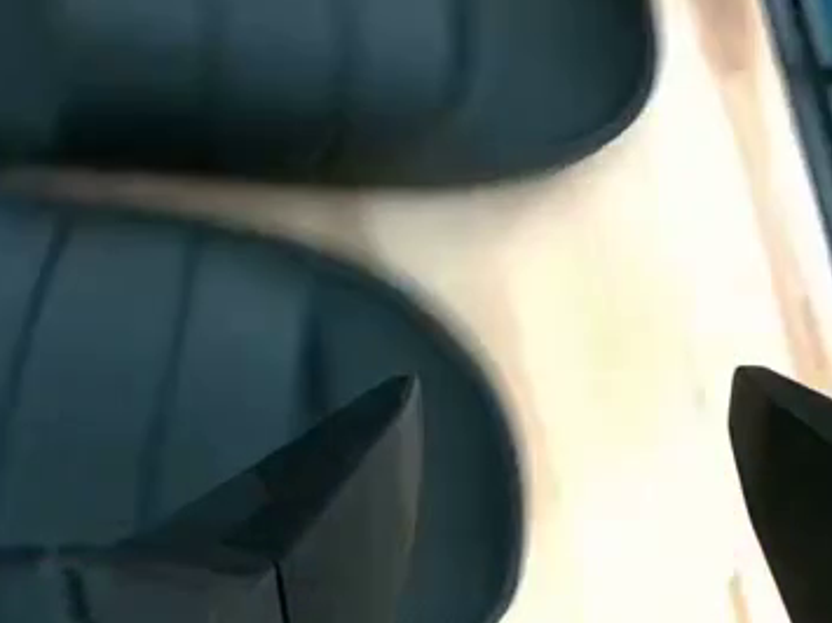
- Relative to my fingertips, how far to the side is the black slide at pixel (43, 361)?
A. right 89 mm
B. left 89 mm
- B
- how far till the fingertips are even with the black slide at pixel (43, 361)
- 16 mm.
